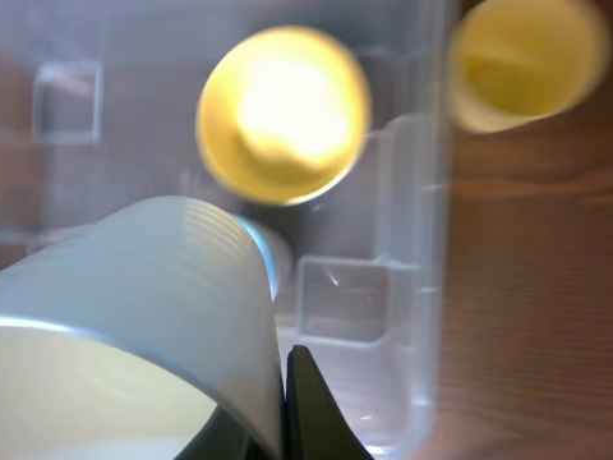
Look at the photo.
Which one is more distant from the lens: the point at (18, 258) or the point at (273, 49)? Answer: My answer is the point at (18, 258).
Could you estimate how far the point at (557, 102) is from the camera, in millimetres? Answer: The point at (557, 102) sits about 260 mm away.
What distance is the point at (171, 110) from the camera at, in millimetres? Answer: About 368 mm.
Tell me the depth offset from the point at (238, 79) to the point at (19, 183). In millimetres, please. Answer: It's 103 mm farther away.
Tell me how far into the scene the point at (26, 187) sits, measured from the camera. In millimetres, please. Answer: It's roughly 399 mm from the lens.
